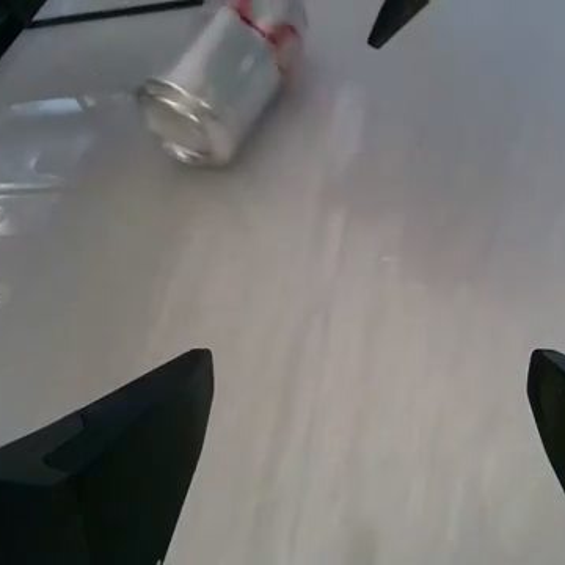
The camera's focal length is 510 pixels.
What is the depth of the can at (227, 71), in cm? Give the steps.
Real size ≈ 5.3 cm
Edges: (195, 39), (264, 108)
Size in pixels = √((264 − 195)² + (108 − 39)²) = 98 px
Depth = focal length × real size / size in pixels = 510 × 5.3 / 98 = 27.6 cm
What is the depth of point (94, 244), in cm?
31.5
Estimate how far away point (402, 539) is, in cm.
19.2
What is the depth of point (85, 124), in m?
0.388
